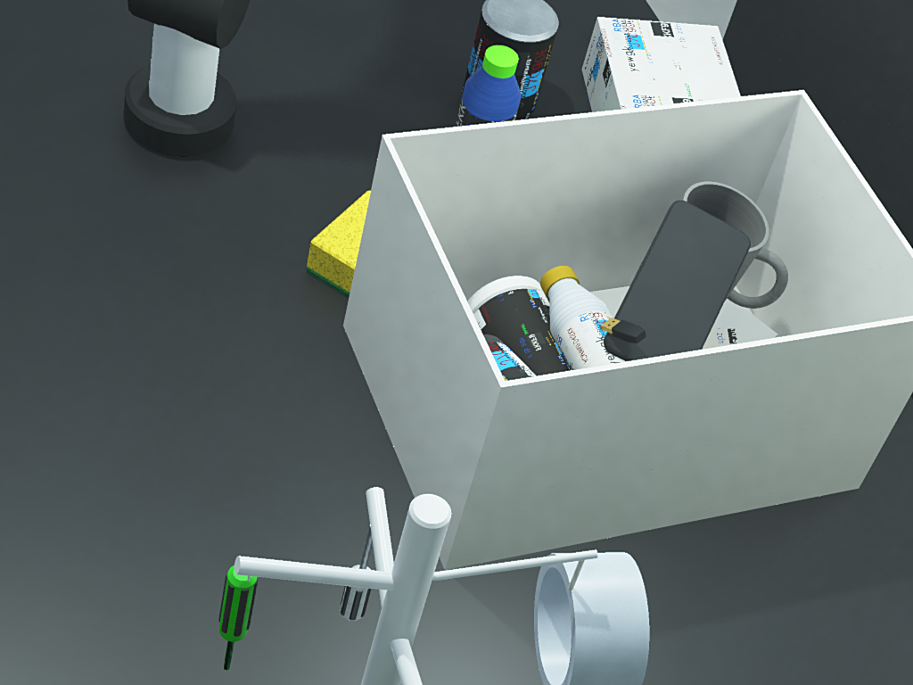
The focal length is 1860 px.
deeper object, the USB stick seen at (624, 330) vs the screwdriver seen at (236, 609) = USB stick
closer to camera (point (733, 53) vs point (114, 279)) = point (114, 279)
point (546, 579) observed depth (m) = 1.22
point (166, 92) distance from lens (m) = 1.67
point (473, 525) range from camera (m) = 1.41
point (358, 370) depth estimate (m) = 1.56
